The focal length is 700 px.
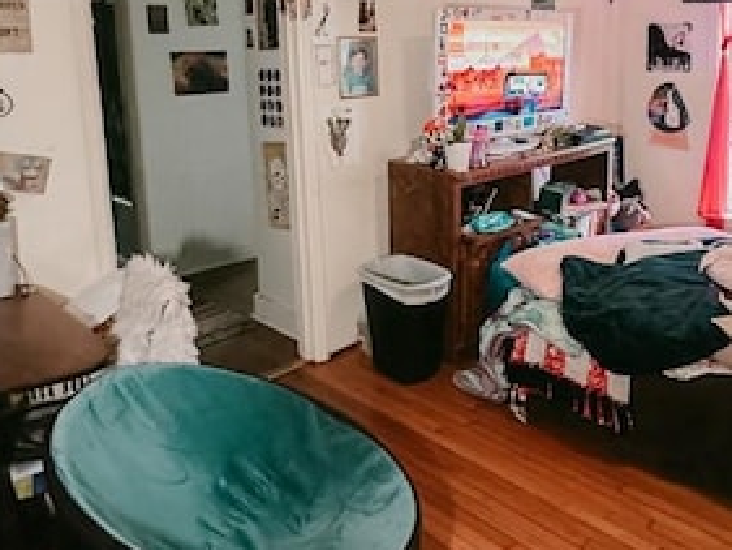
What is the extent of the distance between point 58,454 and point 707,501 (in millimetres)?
1896

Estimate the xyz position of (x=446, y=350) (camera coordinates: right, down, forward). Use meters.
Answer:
(0.41, 0.34, 3.40)

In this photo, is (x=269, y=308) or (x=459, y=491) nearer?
(x=459, y=491)

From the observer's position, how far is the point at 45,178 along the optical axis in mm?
2630

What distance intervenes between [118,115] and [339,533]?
10.7ft

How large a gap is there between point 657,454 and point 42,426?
188cm

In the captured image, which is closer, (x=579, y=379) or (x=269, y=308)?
(x=579, y=379)

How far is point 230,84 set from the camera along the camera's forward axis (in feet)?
15.1

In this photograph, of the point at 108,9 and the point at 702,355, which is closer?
the point at 702,355

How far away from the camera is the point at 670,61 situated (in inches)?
166

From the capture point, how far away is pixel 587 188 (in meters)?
4.22

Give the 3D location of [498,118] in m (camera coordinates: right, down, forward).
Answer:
(0.70, -0.81, 3.48)

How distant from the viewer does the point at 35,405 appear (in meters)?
2.21

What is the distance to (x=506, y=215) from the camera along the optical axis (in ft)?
11.4

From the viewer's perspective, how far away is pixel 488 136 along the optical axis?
340 centimetres

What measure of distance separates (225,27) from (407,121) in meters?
1.61

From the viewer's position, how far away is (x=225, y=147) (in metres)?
4.71

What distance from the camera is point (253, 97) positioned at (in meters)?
3.53

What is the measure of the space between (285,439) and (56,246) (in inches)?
45.6

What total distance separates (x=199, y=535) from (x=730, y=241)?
2.45 m

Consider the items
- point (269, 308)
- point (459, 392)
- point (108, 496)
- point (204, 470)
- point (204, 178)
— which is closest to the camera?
point (108, 496)

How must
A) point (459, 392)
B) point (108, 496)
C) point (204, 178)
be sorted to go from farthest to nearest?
1. point (204, 178)
2. point (459, 392)
3. point (108, 496)

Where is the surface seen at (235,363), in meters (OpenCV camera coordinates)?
(-0.56, 0.38, 3.57)
